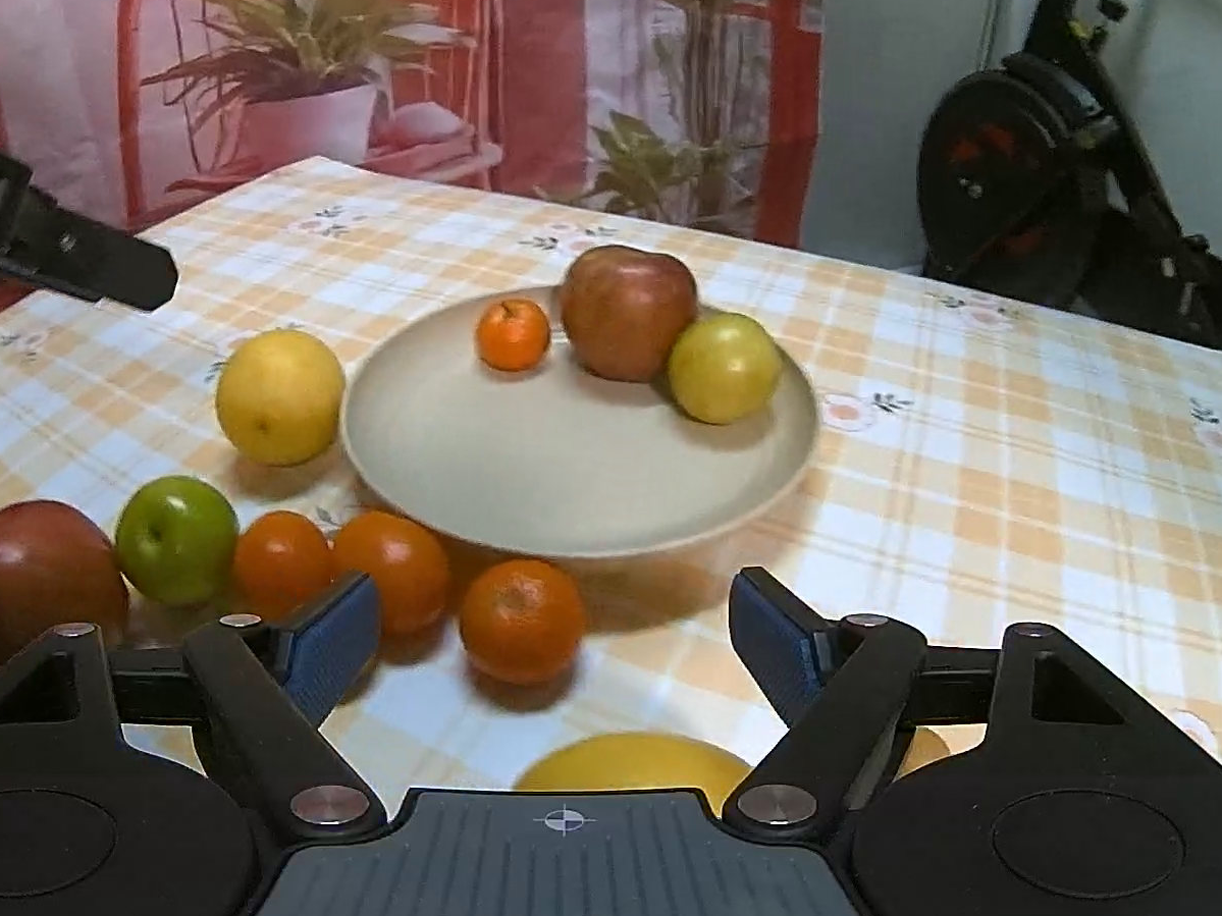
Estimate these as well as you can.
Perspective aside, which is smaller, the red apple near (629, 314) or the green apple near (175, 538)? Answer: The green apple
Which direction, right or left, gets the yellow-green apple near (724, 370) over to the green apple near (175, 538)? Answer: Left
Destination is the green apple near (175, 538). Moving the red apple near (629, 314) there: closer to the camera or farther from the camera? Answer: Closer
